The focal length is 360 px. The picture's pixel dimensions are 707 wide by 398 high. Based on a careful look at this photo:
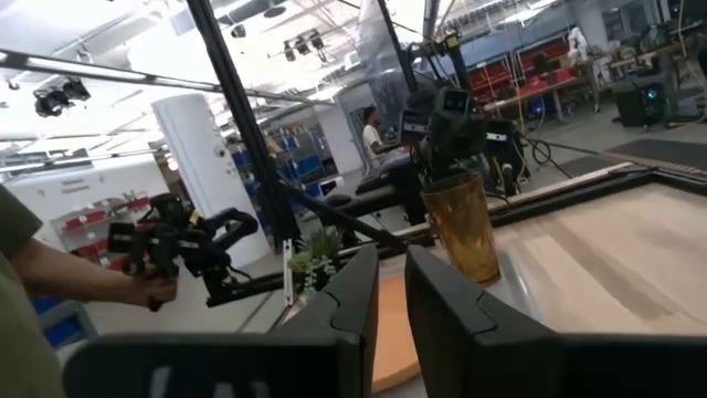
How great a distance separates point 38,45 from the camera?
3.375m

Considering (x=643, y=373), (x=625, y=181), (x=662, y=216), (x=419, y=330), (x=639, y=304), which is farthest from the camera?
(x=625, y=181)

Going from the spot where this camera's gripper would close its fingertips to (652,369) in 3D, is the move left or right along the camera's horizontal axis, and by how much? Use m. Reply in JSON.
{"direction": "right", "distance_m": 0.018}

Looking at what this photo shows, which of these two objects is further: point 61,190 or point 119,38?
point 61,190

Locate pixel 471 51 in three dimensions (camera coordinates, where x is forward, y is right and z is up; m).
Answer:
(5.062, 1.596, 2.134)

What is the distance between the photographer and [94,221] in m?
5.112

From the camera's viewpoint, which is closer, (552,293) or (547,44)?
(552,293)

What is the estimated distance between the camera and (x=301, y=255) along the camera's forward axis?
764mm

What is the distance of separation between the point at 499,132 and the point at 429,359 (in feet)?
1.904

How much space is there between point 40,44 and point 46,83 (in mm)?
887

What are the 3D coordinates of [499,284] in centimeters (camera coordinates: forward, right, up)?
(51.9, 20.5, -12.0)

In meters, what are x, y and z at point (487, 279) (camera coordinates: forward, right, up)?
(0.531, 0.192, -0.115)

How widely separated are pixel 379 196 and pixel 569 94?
486.0 cm

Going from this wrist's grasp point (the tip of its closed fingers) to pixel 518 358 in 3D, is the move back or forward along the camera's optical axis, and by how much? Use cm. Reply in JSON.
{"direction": "back", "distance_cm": 6.4}

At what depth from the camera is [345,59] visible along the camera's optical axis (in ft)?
17.884

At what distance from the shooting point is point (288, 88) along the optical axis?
5477 mm

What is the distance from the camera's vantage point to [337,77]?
5.516 metres

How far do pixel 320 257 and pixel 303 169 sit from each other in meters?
4.864

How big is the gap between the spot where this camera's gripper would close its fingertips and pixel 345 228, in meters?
0.739

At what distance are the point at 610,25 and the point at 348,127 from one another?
3.691 meters

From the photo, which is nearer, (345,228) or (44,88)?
(345,228)

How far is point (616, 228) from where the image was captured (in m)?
0.560

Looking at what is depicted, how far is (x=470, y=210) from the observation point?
1.668ft

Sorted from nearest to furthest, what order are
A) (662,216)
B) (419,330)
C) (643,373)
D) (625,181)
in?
(643,373)
(419,330)
(662,216)
(625,181)

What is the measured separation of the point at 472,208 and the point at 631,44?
536.8 cm

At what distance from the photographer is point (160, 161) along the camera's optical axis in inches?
215.15

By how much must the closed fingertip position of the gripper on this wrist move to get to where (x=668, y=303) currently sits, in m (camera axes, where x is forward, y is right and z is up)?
(0.261, 0.313, -0.088)
